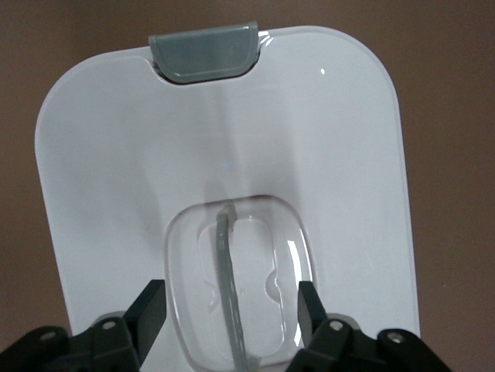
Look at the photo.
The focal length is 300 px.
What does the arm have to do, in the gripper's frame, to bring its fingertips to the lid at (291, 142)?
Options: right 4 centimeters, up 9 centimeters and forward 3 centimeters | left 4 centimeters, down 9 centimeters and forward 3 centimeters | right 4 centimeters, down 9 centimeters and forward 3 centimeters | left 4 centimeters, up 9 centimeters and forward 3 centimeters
right 4 centimeters, up 9 centimeters and forward 3 centimeters
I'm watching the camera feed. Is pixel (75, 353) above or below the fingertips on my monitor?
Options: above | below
below
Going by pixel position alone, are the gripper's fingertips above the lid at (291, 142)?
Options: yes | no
no
